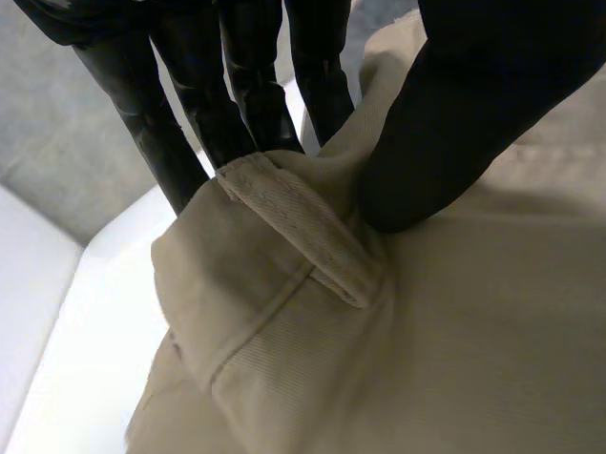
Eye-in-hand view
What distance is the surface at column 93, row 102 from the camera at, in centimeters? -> Roughly 51.1 centimeters
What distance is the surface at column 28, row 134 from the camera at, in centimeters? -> Roughly 50.4 centimeters
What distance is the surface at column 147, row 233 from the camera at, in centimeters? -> Roughly 46.3 centimeters
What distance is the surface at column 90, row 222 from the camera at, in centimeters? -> Roughly 57.9 centimeters
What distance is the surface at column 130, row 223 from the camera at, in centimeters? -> Roughly 52.5 centimeters
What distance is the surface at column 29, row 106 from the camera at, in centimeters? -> Roughly 49.1 centimeters
